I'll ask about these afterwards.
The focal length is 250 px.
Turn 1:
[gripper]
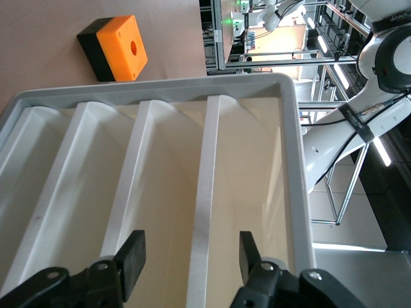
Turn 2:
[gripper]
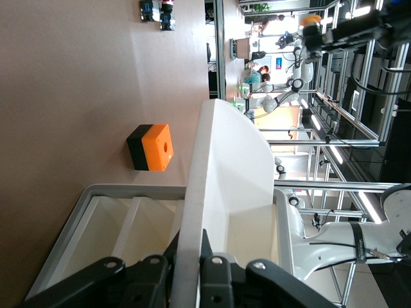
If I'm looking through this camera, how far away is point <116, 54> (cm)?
44.3 centimetres
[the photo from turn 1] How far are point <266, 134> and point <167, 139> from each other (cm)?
9.8 centimetres
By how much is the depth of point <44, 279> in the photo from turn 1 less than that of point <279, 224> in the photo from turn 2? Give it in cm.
20.0 centimetres
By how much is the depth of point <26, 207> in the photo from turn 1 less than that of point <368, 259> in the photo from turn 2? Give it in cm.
31.6 centimetres
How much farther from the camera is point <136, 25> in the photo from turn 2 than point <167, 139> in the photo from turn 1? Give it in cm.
25.9 centimetres
